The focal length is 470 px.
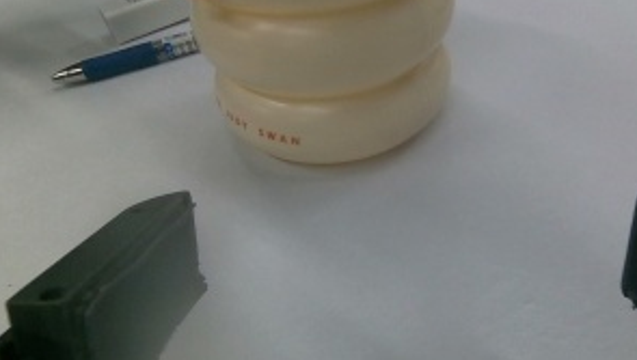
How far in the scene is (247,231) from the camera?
174mm

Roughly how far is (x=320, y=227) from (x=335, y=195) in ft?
0.053

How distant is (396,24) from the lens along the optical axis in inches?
5.99

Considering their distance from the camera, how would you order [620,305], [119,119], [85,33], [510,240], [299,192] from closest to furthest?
[620,305] < [510,240] < [299,192] < [119,119] < [85,33]

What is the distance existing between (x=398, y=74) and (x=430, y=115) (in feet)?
0.101

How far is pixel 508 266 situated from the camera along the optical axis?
0.147 metres

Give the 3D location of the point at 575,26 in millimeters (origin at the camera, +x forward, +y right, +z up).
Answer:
(244, 141, 84)

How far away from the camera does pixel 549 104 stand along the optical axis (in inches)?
7.88

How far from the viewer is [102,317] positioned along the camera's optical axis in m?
0.064

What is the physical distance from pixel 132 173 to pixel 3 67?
0.150 meters

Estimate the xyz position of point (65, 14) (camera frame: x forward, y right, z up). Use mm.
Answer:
(339, -172, 114)

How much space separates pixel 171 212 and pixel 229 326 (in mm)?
73

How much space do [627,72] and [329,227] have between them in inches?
6.43

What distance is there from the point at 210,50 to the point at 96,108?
0.107 metres

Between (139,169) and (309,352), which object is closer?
(309,352)

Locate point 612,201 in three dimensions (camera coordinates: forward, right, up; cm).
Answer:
(15.8, 10.5, -0.8)

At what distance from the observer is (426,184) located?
177 millimetres

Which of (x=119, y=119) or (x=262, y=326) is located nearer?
(x=262, y=326)

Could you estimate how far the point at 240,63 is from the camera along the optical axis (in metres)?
0.161

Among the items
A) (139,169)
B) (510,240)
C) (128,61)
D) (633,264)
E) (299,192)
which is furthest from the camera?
(128,61)

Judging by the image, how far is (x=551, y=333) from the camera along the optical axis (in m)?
0.129

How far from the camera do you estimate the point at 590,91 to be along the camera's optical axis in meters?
0.203

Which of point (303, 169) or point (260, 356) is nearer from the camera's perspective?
point (260, 356)
